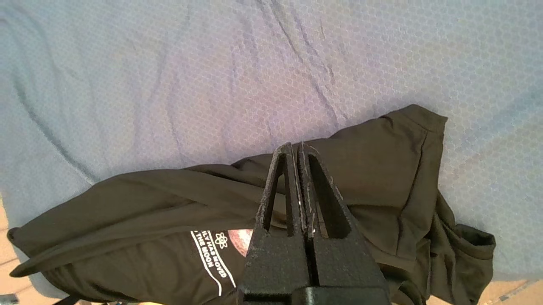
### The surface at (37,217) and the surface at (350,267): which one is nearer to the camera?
surface at (350,267)

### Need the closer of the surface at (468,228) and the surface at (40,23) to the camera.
surface at (468,228)

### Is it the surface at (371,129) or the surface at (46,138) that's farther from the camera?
surface at (46,138)

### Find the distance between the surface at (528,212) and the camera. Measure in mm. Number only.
279

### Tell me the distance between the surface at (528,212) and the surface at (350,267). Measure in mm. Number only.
322

